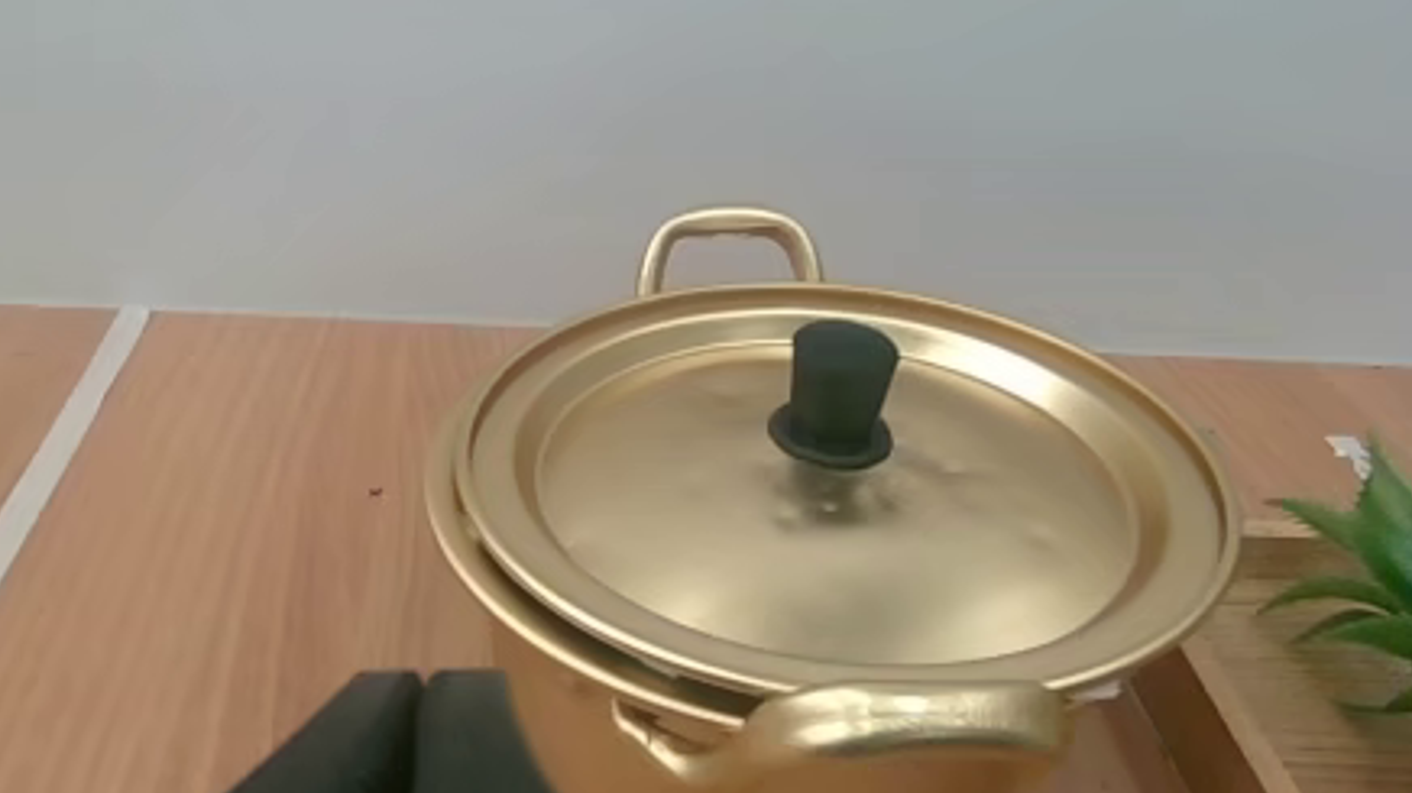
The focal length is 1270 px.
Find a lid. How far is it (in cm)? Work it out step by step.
Pixel: (775, 483)
Opposite edges: (523, 354), (1171, 643)
Size in the image = sqrt((1171 - 523)**2 + (643 - 354)**2) = 710 px
True size ~ 16.5 cm
Depth = focal length * true size / size in the image = 1270 * 16.5 / 710 = 29.5 cm
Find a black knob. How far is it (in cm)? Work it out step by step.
Pixel: (827, 425)
Opposite edges: (829, 467), (835, 322)
Size in the image = sqrt((835 - 829)**2 + (467 - 322)**2) = 145 px
True size ~ 3.2 cm
Depth = focal length * true size / size in the image = 1270 * 3.2 / 145 = 28.0 cm
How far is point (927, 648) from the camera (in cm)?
23.9
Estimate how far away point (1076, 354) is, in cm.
32.4
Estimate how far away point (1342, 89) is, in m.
0.447
